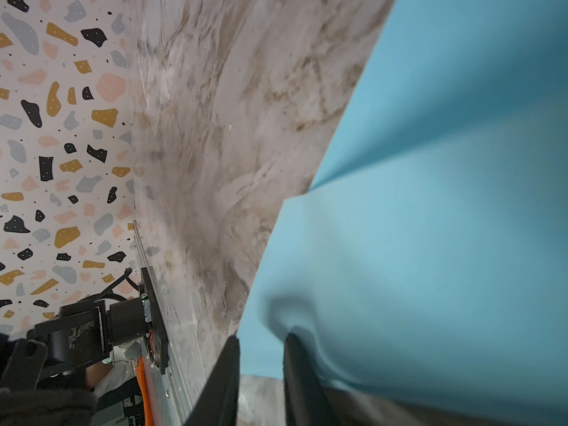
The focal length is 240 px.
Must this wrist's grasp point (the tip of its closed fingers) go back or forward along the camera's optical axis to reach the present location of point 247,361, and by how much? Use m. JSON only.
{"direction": "forward", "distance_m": 0.034}

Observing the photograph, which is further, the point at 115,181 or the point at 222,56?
the point at 115,181

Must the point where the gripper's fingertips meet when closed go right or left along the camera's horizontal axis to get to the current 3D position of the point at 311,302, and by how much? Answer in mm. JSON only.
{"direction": "right", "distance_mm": 19}

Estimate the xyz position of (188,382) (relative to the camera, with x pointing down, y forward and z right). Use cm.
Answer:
(16.9, 24.7, -10.2)

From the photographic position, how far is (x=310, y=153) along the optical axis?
8.1cm

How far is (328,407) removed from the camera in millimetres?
63

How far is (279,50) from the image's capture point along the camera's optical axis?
89 millimetres

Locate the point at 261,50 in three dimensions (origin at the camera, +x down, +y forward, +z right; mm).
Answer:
(-63, 98, -10)

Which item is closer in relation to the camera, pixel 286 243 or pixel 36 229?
pixel 286 243

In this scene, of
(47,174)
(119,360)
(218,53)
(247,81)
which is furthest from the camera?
(47,174)

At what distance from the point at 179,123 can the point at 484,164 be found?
8.24 inches

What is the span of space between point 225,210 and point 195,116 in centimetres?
7.5

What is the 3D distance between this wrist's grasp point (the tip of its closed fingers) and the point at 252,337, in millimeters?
29

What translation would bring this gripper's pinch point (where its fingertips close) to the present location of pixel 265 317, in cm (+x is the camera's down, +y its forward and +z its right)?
(-0.5, 1.6, 0.1)

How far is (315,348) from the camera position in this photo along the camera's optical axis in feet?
0.281

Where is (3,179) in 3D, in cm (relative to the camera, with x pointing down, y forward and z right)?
(-6.7, 45.3, -59.4)

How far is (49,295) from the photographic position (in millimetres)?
567

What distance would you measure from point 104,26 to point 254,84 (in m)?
0.615

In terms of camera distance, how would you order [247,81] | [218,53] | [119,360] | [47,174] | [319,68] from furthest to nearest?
[47,174], [119,360], [218,53], [247,81], [319,68]

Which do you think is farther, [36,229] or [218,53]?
[36,229]

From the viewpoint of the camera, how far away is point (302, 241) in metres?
0.087

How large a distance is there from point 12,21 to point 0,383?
61.8 centimetres

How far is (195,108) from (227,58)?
0.055 metres

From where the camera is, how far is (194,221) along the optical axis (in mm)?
188

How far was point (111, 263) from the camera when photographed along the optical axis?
630 millimetres

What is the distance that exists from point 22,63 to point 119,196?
11.81 inches

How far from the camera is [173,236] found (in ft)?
0.833
